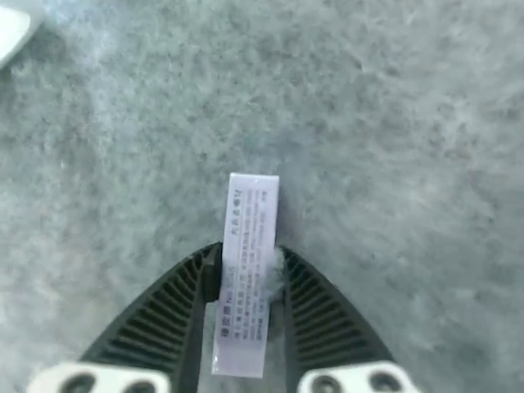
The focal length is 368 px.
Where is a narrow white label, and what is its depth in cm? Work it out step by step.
Location: (246, 275)
Edge pixels: (238, 376), (256, 175)
Size in the image = sqrt((256 - 238)^2 + (376 - 175)^2) = 202 px
Physical size ≈ 7.1 cm
Depth = focal length * physical size / size in the image = 368 * 7.1 / 202 = 12.9 cm
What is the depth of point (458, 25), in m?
0.133
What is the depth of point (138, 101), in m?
0.159
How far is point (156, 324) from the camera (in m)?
0.094
